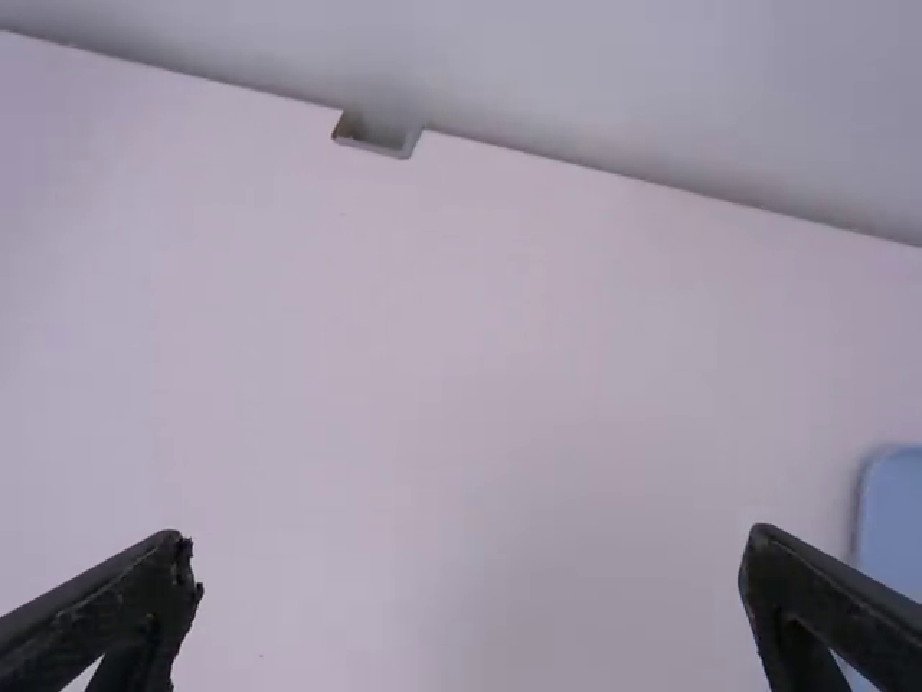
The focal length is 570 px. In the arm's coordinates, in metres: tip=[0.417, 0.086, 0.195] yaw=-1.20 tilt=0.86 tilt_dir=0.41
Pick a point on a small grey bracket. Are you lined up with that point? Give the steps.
Small grey bracket: pixel (378, 137)
Spot straight below the gripper: (484, 586)
Gap right in the image: about -0.078 m
Gap up in the image: about 0.321 m
Image right, in the arm's axes = (cos(yaw), sin(yaw)) = (cos(-1.20), sin(-1.20)) = (0.362, -0.932)
Image up, in the arm's axes = (-sin(yaw), cos(yaw)) = (0.932, 0.362)
Move = gap right * image right + gap up * image up = -0.078 * (0.362, -0.932) + 0.321 * (0.932, 0.362) = (0.271, 0.189) m
Target = tip + move = (0.417, 0.086) + (0.271, 0.189) = (0.688, 0.275) m
Distance to move = sqrt(0.271^2 + 0.189^2) = 0.330 m
Lined up (within 0.02 m)? 0.330 >= 0.02, so no
